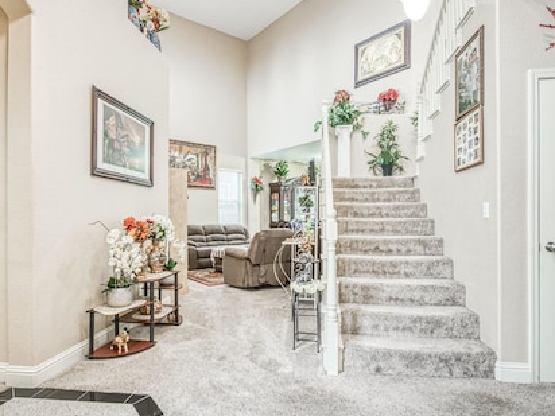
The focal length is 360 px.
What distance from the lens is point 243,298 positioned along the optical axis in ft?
16.1

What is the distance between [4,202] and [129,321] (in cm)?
145

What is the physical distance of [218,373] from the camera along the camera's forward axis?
8.41ft

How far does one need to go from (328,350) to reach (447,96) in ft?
8.59

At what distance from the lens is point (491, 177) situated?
8.58ft

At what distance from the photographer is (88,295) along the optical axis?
114 inches

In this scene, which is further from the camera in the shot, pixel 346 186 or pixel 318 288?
pixel 346 186

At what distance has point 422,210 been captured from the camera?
4.15m

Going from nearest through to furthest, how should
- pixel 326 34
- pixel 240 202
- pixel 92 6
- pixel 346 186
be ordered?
pixel 92 6
pixel 346 186
pixel 326 34
pixel 240 202

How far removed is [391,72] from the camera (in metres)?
6.64

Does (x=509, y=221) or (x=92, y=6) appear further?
(x=92, y=6)

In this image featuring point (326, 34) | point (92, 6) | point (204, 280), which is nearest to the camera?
point (92, 6)

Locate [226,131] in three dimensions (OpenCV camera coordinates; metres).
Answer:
(-1.34, -2.00, 9.41)

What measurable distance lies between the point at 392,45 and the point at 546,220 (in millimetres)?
5177

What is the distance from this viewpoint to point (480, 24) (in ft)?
9.09

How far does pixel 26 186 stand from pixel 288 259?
12.8 ft

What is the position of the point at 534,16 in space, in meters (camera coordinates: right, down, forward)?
(1.74, -1.30, 2.51)

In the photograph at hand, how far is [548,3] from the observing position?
2.51 m

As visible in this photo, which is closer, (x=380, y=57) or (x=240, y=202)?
(x=380, y=57)

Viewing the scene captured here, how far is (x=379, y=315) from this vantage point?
2888mm

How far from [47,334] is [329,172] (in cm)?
254

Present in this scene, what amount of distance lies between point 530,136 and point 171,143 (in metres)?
7.11

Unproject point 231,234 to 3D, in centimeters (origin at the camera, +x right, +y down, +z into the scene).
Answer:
(-113, 65, 858)
